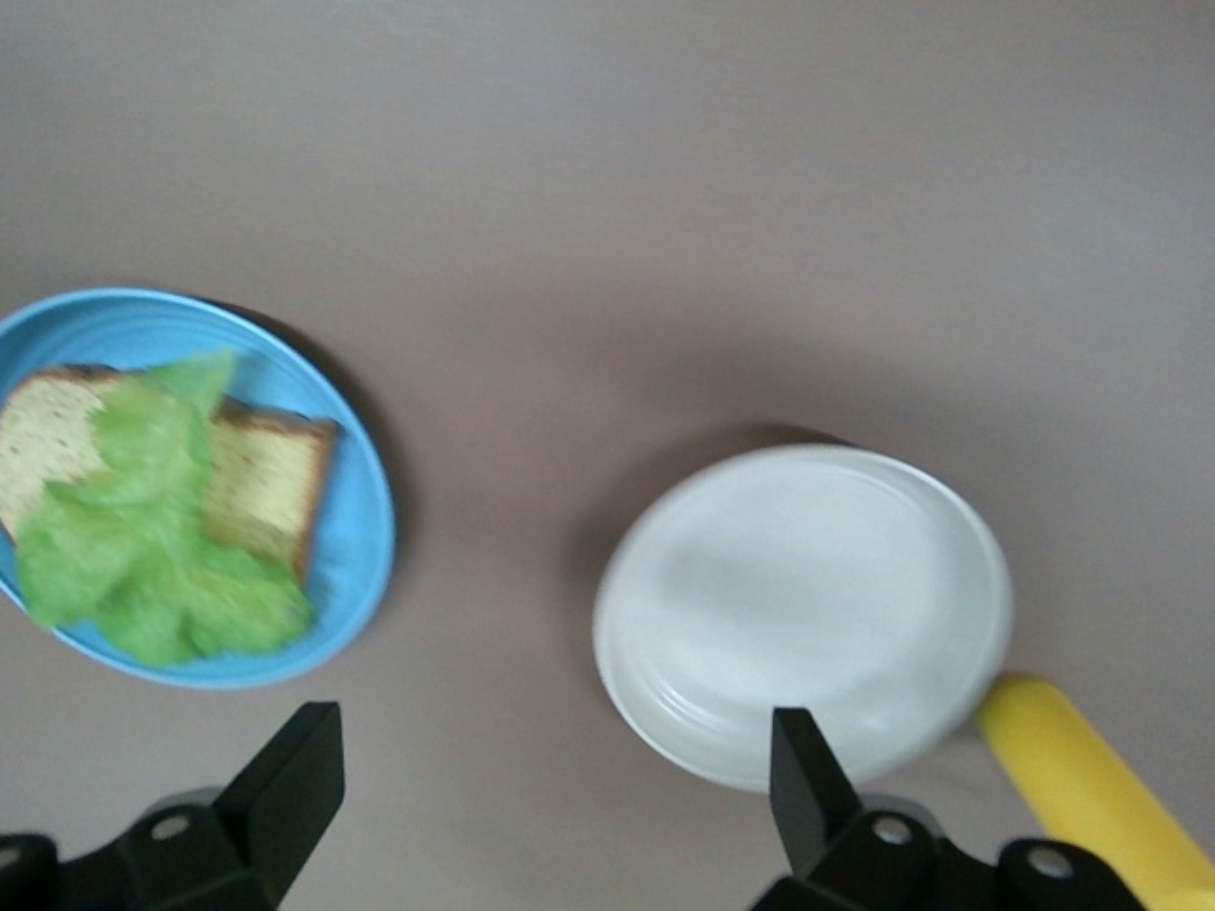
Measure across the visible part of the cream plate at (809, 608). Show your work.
Physical size ~ 20.3 cm
Edges: (594, 632), (1012, 601)
Apparent size = sqrt((1012 - 594)**2 + (632 - 601)**2) = 419 px
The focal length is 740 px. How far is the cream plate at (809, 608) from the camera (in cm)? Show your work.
Distance from the camera = focal length * physical size / apparent size = 740 * 20.3 / 419 = 35.9 cm
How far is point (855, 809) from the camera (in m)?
0.11
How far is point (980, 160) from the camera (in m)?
0.30
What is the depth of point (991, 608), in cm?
35.6
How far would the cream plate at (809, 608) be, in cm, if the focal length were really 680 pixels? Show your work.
Distance from the camera = focal length * physical size / apparent size = 680 * 20.3 / 419 = 32.9 cm
